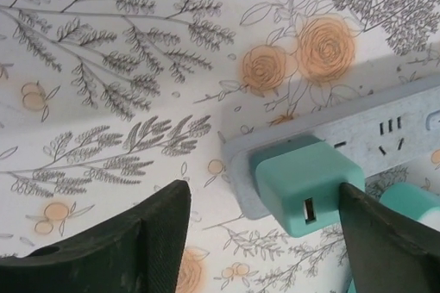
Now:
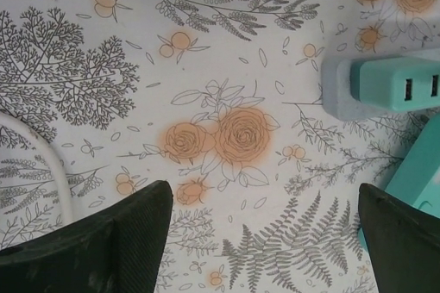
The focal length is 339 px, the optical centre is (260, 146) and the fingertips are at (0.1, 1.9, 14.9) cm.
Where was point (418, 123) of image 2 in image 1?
[375, 191]
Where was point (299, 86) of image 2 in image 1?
[217, 206]
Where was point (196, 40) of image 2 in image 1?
[74, 204]
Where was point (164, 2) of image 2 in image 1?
[19, 180]
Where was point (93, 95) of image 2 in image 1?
out of view
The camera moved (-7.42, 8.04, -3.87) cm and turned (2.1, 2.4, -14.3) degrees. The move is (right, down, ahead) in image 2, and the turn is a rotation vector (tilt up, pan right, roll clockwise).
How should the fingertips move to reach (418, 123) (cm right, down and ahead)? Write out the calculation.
Match in image 1: (375, 191)
Lens distortion: small
Without the rotation = (375, 191) rotated by (-2.1, -2.4, 14.3) degrees = (344, 228)
Disparity in y = 228 - 123 = 105 px
Pixels from centre = 228 - 146 = 82 px
Depth = (focal length × move down - pixels from centre × move ahead) / disparity = (339 × 8.04 - 82 × (-3.87)) / 105 = (2725.56 - (-317.34)) / 105 = 3042.9 / 105 = 29.0 cm
Right of the camera = (x - centre x) × depth / focal length = (418 - 260) × 29.0 / 339 = 13.5 cm
Down from the camera = (y - centre y) × depth / focal length = (123 - 146) × 29.0 / 339 = -2.0 cm
Offset = (right, down, depth) - fingertips = (13.5, -2.0, 29.0) - (0.1, 1.9, 14.9) = (13.4, -3.9, 14.1) cm
Would the fingertips close on that exact spot? no
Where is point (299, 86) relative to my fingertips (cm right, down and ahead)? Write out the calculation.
Match in image 1: (217, 206)
Lens distortion: small
Without the rotation = (217, 206) rotated by (-2.1, -2.4, 14.3) degrees = (187, 205)
Disparity in y = 205 - 86 = 119 px
Pixels from centre = 205 - 146 = 59 px
Depth = (focal length × move down - pixels from centre × move ahead) / disparity = (339 × 8.04 - 59 × (-3.87)) / 119 = (2725.56 - (-228.33)) / 119 = 2953.89 / 119 = 24.8 cm
Right of the camera = (x - centre x) × depth / focal length = (299 - 260) × 24.8 / 339 = 2.9 cm
Down from the camera = (y - centre y) × depth / focal length = (86 - 146) × 24.8 / 339 = -4.4 cm
Offset = (right, down, depth) - fingertips = (2.9, -4.4, 24.8) - (0.1, 1.9, 14.9) = (2.8, -6.3, 9.9) cm
Would the fingertips close on that exact spot? no
